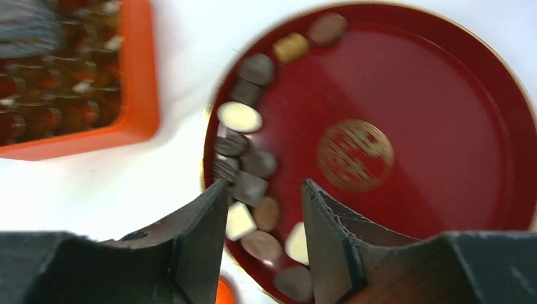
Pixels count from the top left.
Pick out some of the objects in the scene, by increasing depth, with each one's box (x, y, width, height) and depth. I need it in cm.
- brown chocolate: [274, 266, 39, 37]; 24.4 cm
- brown chocolate: [241, 230, 41, 35]; 25.3 cm
- brown chocolate: [253, 196, 27, 36]; 25.8 cm
- brown chocolate: [233, 171, 35, 36]; 26.1 cm
- brown chocolate: [241, 148, 36, 31]; 26.1 cm
- orange box: [0, 0, 160, 160]; 26.5 cm
- red round tray: [213, 3, 324, 300]; 26.6 cm
- brown chocolate: [213, 159, 25, 25]; 27.1 cm
- brown chocolate: [214, 134, 36, 23]; 27.3 cm
- brown chocolate: [308, 13, 39, 34]; 27.3 cm
- white chocolate: [217, 101, 45, 32]; 27.4 cm
- brown chocolate: [237, 53, 38, 33]; 27.5 cm
- brown chocolate: [230, 79, 33, 29]; 27.7 cm
- gold candy: [273, 32, 35, 32]; 28.0 cm

